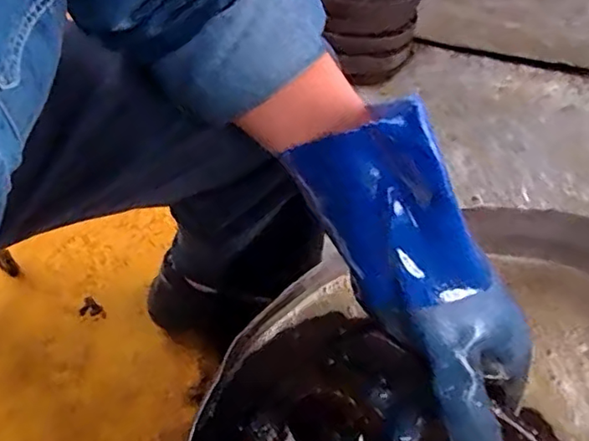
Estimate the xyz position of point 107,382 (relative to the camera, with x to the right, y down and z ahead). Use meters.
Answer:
(-0.239, 0.205, 0.702)

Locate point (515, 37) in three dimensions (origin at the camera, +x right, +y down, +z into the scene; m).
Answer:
(0.418, -0.359, 1.189)

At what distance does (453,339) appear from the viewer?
1.063ft

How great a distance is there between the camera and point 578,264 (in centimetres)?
53.2

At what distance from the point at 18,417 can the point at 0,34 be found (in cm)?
56.0

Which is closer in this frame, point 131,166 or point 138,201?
point 131,166

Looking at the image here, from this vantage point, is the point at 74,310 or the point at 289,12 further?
the point at 74,310

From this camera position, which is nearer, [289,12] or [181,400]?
[289,12]

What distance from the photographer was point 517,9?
1.27 m

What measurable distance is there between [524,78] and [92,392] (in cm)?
89.2

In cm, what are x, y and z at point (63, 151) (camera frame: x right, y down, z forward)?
(-17.5, -5.2, 40.6)

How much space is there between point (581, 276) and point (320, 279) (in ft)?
0.74

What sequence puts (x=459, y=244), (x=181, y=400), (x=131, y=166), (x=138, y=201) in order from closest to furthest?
(x=459, y=244)
(x=131, y=166)
(x=138, y=201)
(x=181, y=400)

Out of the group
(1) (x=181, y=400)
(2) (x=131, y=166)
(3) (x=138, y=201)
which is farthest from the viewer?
(1) (x=181, y=400)

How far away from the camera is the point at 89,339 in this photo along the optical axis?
0.73m

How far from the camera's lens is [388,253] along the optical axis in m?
0.31

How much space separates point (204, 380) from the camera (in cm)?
72.4

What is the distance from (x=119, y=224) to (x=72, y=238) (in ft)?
0.23

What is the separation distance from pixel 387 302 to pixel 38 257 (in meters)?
0.60

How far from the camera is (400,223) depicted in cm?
30.4

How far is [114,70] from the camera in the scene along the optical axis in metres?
0.38

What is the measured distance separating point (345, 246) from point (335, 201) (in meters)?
0.03

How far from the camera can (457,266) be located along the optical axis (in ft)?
1.02
